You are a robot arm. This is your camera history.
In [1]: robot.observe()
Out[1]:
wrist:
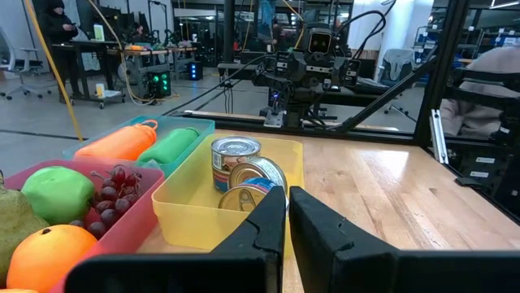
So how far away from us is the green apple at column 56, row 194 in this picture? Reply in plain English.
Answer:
From the viewpoint of this photo, the green apple at column 56, row 194 is 31.2 centimeters away.
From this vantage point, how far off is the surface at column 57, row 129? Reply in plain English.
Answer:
The camera depth at the surface at column 57, row 129 is 310.3 centimeters.
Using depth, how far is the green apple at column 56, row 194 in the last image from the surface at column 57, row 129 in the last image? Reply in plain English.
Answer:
The distance from the green apple at column 56, row 194 in the last image to the surface at column 57, row 129 in the last image is 356.4 centimeters.
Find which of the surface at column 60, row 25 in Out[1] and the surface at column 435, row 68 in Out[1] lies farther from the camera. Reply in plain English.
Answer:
Looking at the surface at column 60, row 25 in Out[1] and the surface at column 435, row 68 in Out[1], the one further back is the surface at column 60, row 25 in Out[1].
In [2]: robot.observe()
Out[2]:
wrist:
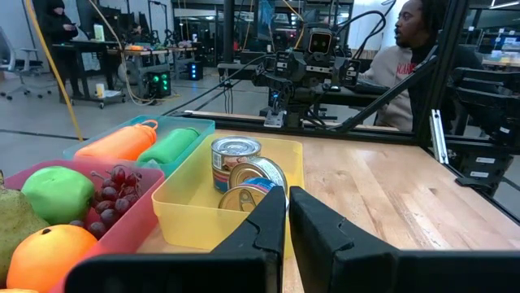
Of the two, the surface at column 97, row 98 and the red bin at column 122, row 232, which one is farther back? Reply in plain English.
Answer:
Comparing the red bin at column 122, row 232 and the surface at column 97, row 98, the more distant object is the surface at column 97, row 98.
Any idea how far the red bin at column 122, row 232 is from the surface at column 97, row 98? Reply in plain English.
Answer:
The distance from the red bin at column 122, row 232 to the surface at column 97, row 98 is 457.4 centimeters.
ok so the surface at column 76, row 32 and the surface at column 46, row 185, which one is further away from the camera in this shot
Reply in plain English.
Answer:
Between the surface at column 76, row 32 and the surface at column 46, row 185, the object deeper in the scene is the surface at column 76, row 32.
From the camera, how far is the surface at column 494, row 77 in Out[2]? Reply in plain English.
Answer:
Looking through the camera, the surface at column 494, row 77 in Out[2] is about 66.7 centimeters away.
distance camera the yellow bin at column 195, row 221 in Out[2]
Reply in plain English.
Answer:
From the lens, the yellow bin at column 195, row 221 in Out[2] is about 30.2 centimeters away.
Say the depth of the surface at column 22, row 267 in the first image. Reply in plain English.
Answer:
Measured from the camera, the surface at column 22, row 267 in the first image is 21.8 centimeters away.
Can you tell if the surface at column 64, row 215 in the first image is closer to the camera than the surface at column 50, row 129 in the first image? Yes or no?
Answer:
Yes
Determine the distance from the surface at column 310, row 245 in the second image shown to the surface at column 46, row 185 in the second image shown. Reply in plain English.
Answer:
A string stretched from the surface at column 310, row 245 in the second image shown to the surface at column 46, row 185 in the second image shown would measure 36.0 centimeters.
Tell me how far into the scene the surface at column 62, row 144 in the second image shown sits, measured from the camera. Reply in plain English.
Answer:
The image puts the surface at column 62, row 144 in the second image shown at a depth of 280.8 centimeters.
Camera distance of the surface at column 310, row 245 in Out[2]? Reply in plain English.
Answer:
Relative to the camera, the surface at column 310, row 245 in Out[2] sits at a depth of 7.6 centimeters.
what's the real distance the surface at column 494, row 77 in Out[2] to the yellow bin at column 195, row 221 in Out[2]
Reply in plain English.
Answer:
Measured point to point, the surface at column 494, row 77 in Out[2] and the yellow bin at column 195, row 221 in Out[2] are 81.2 centimeters apart.
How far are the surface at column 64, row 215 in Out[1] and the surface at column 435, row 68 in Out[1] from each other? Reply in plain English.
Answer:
The actual distance between the surface at column 64, row 215 in Out[1] and the surface at column 435, row 68 in Out[1] is close to 79.1 centimeters.
